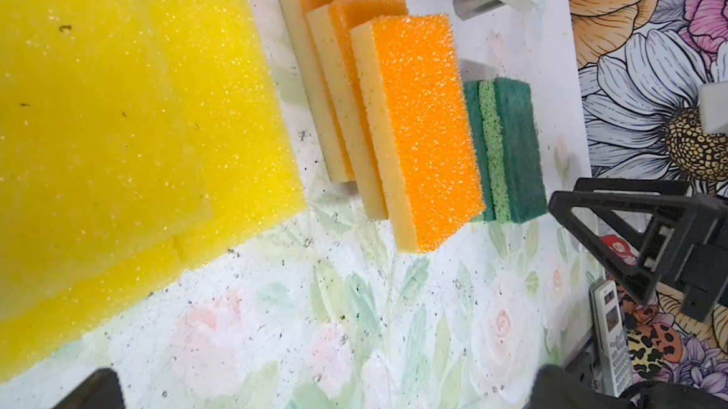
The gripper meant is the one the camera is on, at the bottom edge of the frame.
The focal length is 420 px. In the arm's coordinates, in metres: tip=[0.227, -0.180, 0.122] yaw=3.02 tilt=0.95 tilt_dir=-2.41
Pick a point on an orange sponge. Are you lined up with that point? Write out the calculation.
Orange sponge: pixel (404, 52)
Spot straight below the gripper: (140, 328)
Error right in the picture ≈ 0.100 m
Error up in the picture ≈ 0.122 m
Picture right, in the arm's axes = (cos(yaw), sin(yaw)) = (cos(3.02), sin(3.02)) = (-0.993, 0.121)
Picture up, in the arm's axes = (-sin(yaw), cos(yaw)) = (-0.121, -0.993)
Move = error right × picture right + error up × picture up = 0.100 × (-0.993, 0.121) + 0.122 × (-0.121, -0.993) = (-0.114, -0.109) m
New position = tip + move = (0.227, -0.180) + (-0.114, -0.109) = (0.113, -0.289) m
Distance to move = √((-0.114)² + (-0.109)²) = 0.158 m
Lined up (within 0.02 m)? 0.158 ≥ 0.02, so no
